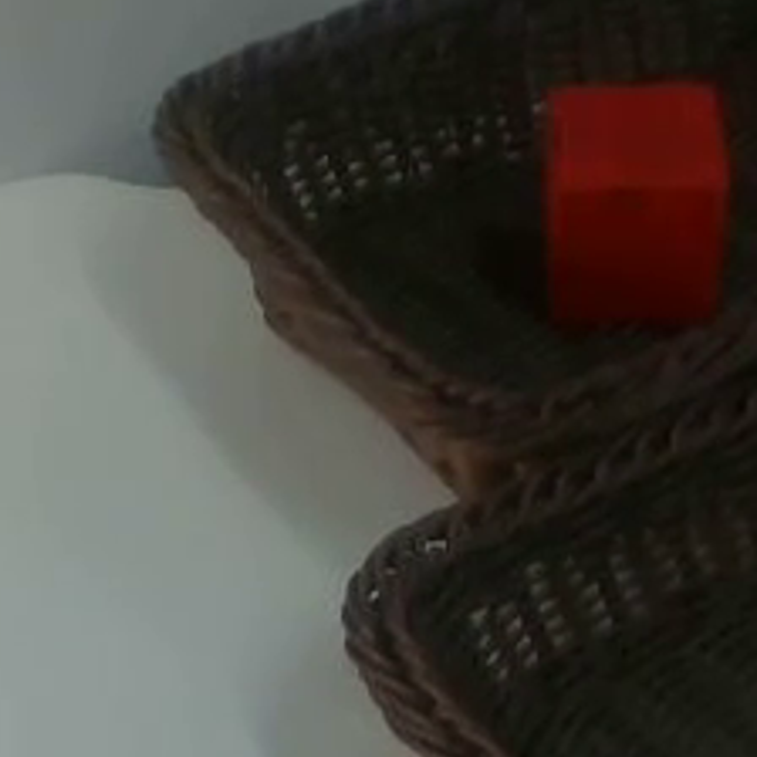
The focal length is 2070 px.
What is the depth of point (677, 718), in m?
0.533
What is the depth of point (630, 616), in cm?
54.3
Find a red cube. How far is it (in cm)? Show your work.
Position in the image: (637, 150)
Edge pixels: (638, 86), (638, 322)
Size in the image = 322 - 86 = 236 px
Real size ≈ 6.8 cm
Depth = focal length · real size / size in the image = 2070 · 6.8 / 236 = 59.6 cm
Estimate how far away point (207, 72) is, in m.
0.624
